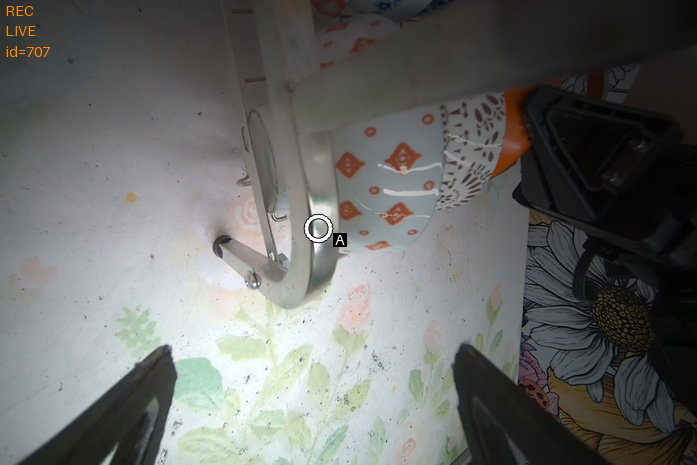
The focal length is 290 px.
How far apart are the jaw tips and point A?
4.4 centimeters
